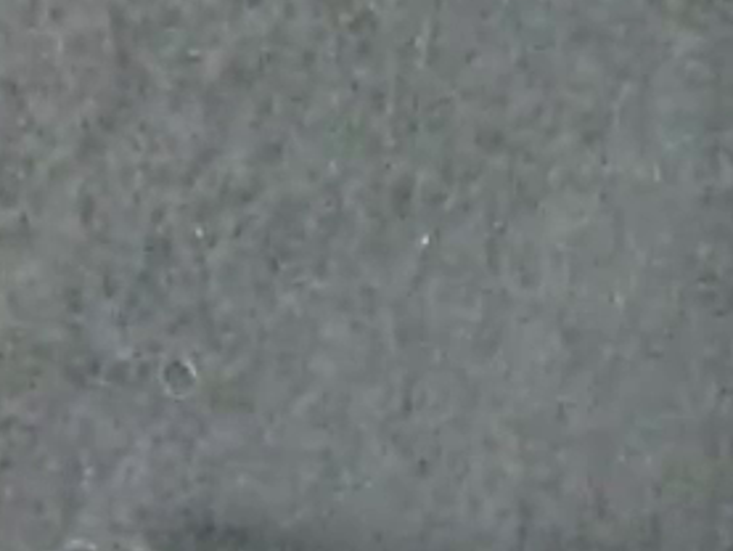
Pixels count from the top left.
[request] How far from the surface at (332, 173) is the surface at (80, 239)?
A. 0.02 m
B. 0.03 m
[reply] B. 0.03 m
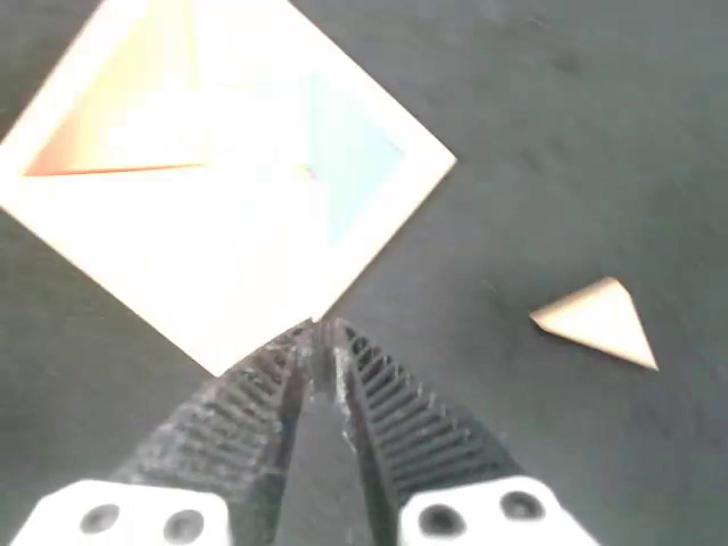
[request] How far from the surface at (231, 251) is the surface at (151, 44)?
A. 0.16 m
B. 0.70 m
C. 0.34 m
D. 0.08 m
[reply] D. 0.08 m
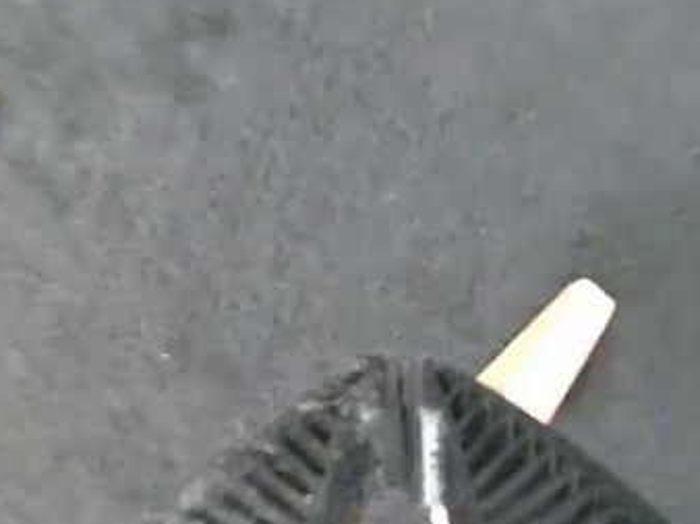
[request] How far from the surface at (44, 276) is the surface at (556, 243)?
A. 0.09 m
B. 0.13 m
[reply] A. 0.09 m
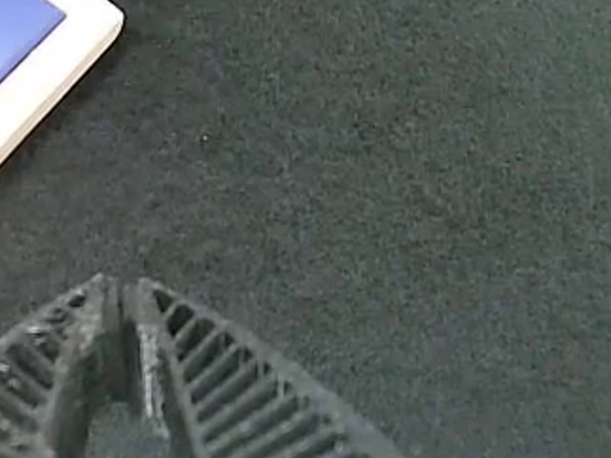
[request] How far from the surface at (524, 184) is the surface at (460, 260)?
A. 0.02 m
B. 0.03 m
[reply] B. 0.03 m
